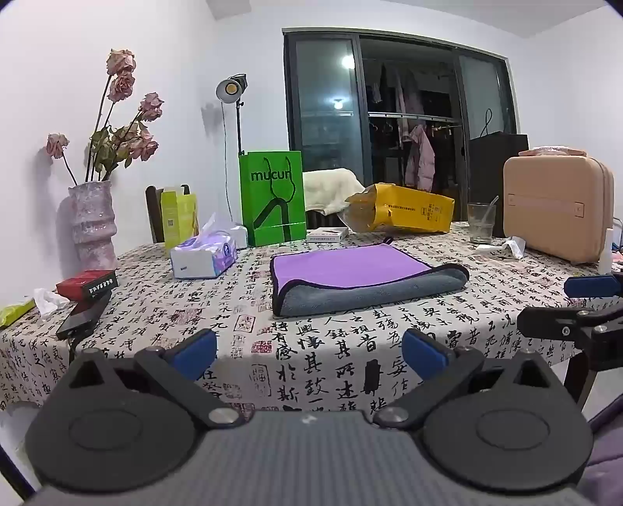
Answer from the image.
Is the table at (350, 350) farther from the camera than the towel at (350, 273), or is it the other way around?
The towel.
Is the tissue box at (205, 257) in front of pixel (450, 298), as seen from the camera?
No.
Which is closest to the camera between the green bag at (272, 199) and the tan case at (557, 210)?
The tan case.
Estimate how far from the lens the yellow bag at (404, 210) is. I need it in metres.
0.776 metres.
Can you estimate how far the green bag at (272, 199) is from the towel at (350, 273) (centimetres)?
40.6 centimetres.
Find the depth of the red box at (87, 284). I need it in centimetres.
43.7 centimetres.
